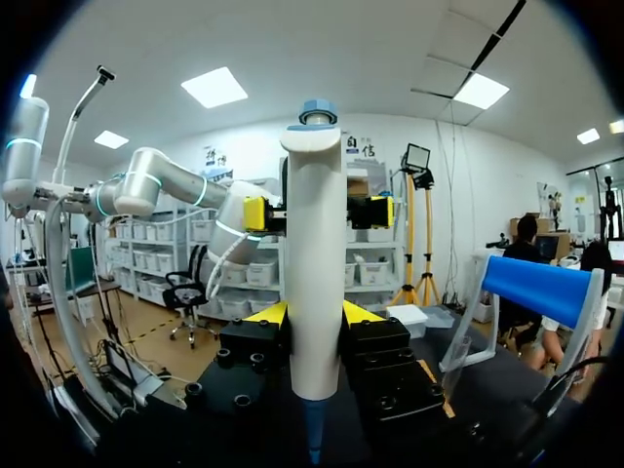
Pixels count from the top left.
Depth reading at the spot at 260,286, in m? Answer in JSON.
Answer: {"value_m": 1.91}
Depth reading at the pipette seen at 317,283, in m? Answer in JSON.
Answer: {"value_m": 0.08}
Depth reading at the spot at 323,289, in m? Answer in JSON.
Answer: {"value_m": 0.08}
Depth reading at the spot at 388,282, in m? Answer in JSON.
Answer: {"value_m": 1.93}
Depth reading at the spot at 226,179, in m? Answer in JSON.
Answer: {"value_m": 2.04}
